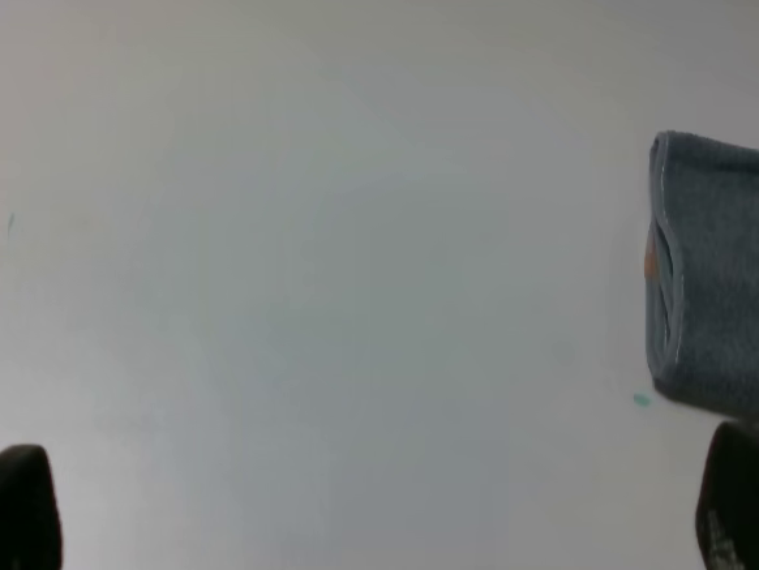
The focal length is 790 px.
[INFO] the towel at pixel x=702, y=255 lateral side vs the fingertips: Right.
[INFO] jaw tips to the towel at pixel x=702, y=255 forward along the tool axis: 268 mm.
